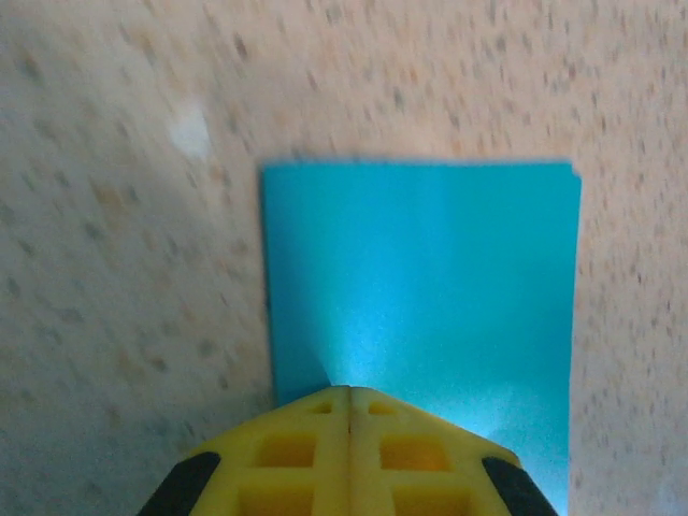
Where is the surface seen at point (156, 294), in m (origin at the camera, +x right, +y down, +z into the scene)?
(-0.035, 0.007, 0.078)

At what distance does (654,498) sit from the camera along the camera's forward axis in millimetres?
166

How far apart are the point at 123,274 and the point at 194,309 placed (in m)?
0.01

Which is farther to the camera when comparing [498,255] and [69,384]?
[498,255]

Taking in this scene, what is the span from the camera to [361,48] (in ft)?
0.30

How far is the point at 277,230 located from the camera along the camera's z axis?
0.09 m

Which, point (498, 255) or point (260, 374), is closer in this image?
point (260, 374)

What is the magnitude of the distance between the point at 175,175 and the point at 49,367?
0.04m

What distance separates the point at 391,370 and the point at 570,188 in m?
0.08

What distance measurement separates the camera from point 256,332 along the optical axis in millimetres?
87

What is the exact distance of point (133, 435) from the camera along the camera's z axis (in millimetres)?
79

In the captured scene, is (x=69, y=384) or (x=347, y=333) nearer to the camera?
(x=69, y=384)

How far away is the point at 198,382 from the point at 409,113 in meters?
0.07

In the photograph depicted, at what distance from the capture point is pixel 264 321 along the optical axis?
3.46 inches

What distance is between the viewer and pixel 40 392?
0.07m

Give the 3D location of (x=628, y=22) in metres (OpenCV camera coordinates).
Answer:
(0.090, -0.075, 0.131)

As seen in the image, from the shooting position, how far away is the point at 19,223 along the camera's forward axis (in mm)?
68

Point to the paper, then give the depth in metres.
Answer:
(419, 280), 0.105 metres
